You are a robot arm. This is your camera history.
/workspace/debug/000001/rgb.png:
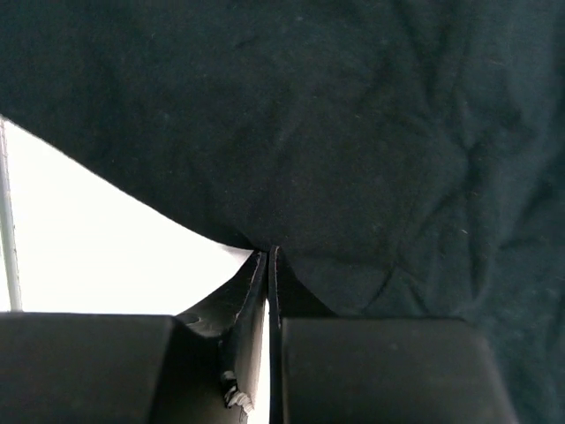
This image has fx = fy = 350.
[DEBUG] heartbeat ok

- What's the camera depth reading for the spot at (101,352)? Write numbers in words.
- Three centimetres
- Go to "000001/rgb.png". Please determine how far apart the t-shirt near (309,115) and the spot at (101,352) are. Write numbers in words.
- Twelve centimetres
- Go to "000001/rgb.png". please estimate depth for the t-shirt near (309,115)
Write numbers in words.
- Fourteen centimetres
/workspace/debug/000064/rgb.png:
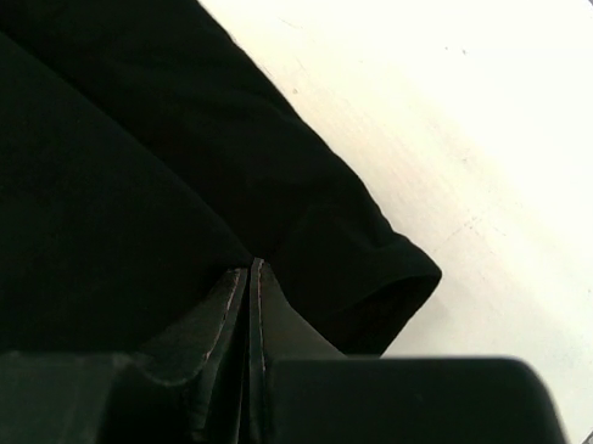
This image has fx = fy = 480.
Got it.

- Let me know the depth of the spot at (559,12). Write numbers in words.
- Twenty-seven centimetres
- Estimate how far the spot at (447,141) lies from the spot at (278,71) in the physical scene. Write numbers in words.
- Ten centimetres
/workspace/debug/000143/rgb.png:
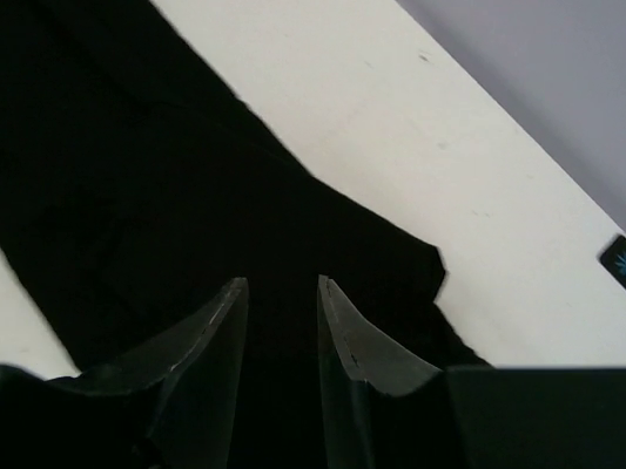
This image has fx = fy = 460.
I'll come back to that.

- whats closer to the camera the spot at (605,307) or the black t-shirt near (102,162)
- The black t-shirt near (102,162)
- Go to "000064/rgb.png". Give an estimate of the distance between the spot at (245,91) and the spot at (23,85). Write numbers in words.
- Ten centimetres
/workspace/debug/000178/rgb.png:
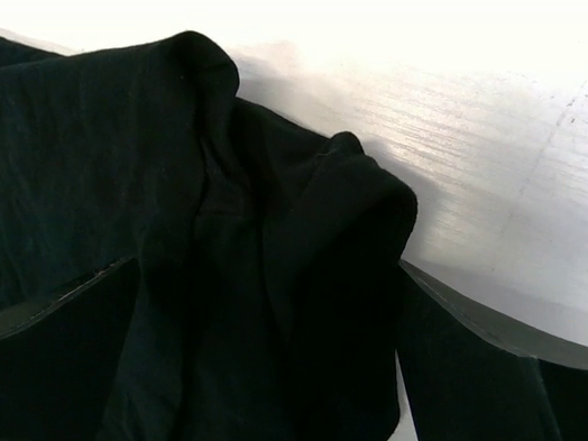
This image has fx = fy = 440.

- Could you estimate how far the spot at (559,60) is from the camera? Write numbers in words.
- Thirteen centimetres
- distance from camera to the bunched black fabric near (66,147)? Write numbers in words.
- Sixteen centimetres
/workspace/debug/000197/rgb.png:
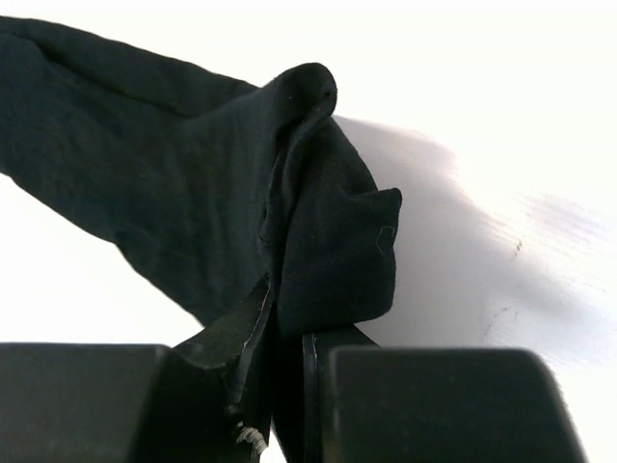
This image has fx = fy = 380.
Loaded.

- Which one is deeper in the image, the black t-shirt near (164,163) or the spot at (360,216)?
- The black t-shirt near (164,163)
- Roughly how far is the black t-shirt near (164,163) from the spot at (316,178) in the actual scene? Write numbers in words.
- Twenty-four centimetres
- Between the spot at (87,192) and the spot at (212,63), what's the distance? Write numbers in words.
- Nineteen centimetres
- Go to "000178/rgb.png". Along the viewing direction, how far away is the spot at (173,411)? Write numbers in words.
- Fifteen centimetres
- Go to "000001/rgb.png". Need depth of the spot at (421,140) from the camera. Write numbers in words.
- Fourteen centimetres
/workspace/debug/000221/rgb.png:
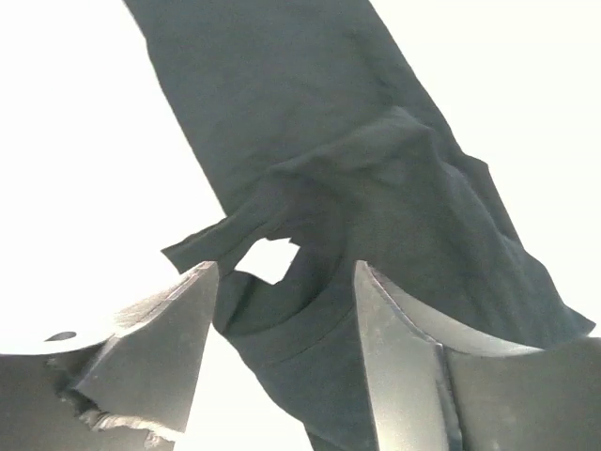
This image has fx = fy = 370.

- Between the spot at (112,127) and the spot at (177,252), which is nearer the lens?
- The spot at (177,252)
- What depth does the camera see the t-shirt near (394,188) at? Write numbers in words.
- Twenty-six centimetres
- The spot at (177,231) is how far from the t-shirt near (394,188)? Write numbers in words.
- Seventeen centimetres
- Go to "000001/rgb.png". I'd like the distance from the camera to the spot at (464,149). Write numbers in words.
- Fourteen centimetres
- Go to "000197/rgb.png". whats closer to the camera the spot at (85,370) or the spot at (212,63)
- The spot at (85,370)
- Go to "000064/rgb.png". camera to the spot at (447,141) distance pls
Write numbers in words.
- Twenty-five centimetres
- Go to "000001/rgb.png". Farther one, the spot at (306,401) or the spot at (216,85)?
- The spot at (216,85)
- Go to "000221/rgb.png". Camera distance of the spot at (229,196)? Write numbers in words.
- Twenty-eight centimetres
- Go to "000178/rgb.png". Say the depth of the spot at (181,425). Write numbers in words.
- Fifteen centimetres
